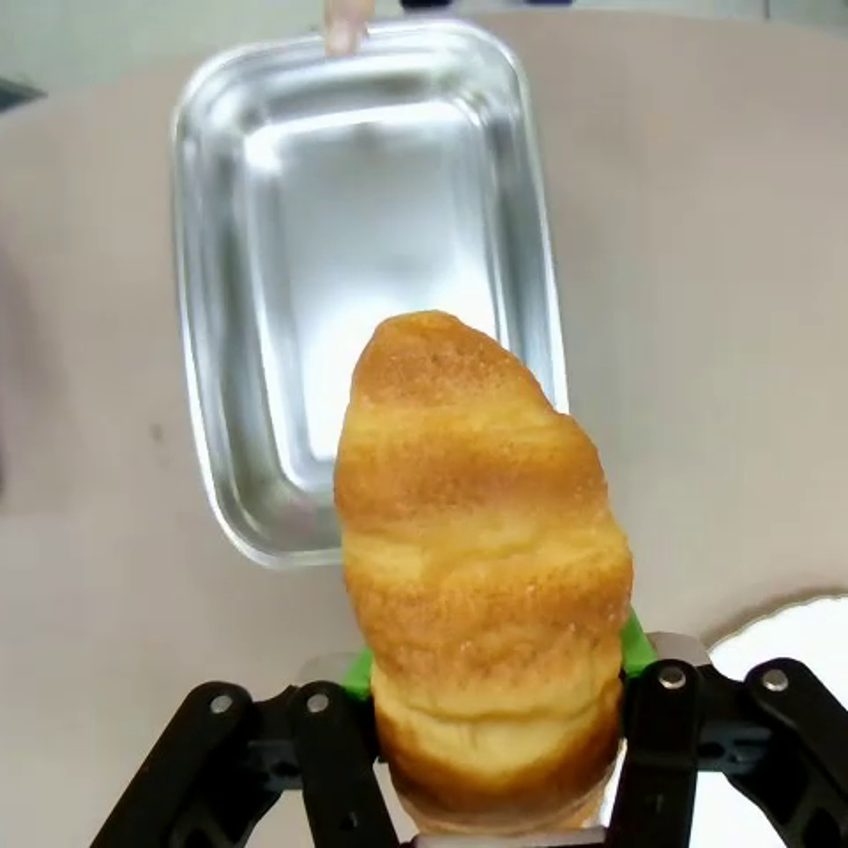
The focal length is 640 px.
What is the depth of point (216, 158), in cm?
22.6
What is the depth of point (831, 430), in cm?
28.2
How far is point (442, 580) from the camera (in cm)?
9.9
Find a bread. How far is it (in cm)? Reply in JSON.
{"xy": [488, 560], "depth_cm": 10.0}
